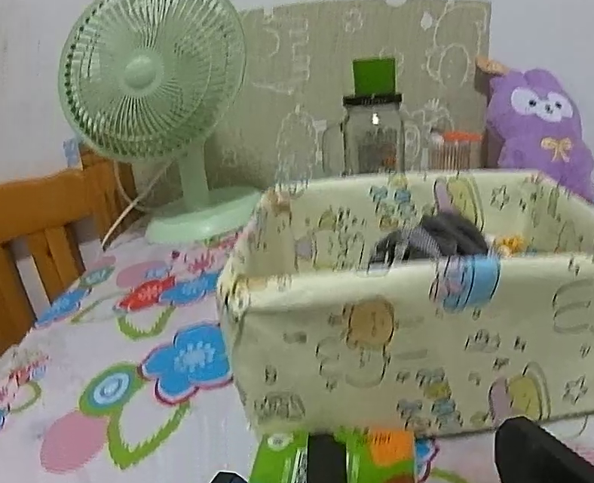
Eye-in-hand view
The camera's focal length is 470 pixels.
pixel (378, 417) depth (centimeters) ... 19.9
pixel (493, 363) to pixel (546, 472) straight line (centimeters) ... 12.4
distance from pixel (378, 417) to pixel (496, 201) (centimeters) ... 18.4
